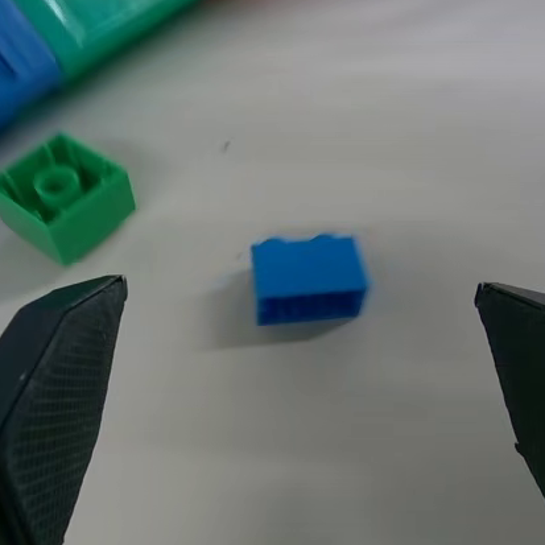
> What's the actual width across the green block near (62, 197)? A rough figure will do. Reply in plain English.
The physical width of the green block near (62, 197) comes out to 0.04 m.
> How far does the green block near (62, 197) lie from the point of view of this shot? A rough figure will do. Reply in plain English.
The camera is separated from the green block near (62, 197) by 0.17 m.
